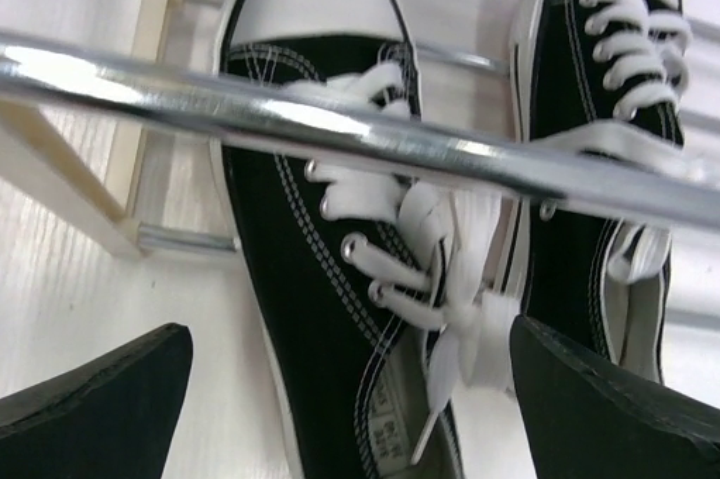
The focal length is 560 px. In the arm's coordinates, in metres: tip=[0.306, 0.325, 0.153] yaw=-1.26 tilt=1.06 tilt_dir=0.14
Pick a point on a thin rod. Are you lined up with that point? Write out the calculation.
Thin rod: pixel (7, 65)
Spot straight below the gripper: (319, 337)
Error right in the picture ≈ -0.066 m
Error up in the picture ≈ 0.035 m
Picture right, in the arm's axes = (cos(yaw), sin(yaw)) = (cos(-1.26), sin(-1.26)) = (0.306, -0.952)
Picture up, in the arm's axes = (-sin(yaw), cos(yaw)) = (0.952, 0.306)
Move = error right * picture right + error up * picture up = -0.066 * (0.306, -0.952) + 0.035 * (0.952, 0.306) = (0.013, 0.074) m
Goal = tip + move = (0.306, 0.325) + (0.013, 0.074) = (0.319, 0.399) m
Distance to move = sqrt(0.013^2 + 0.074^2) = 0.075 m
Lined up (within 0.02 m)? 0.075 >= 0.02, so no
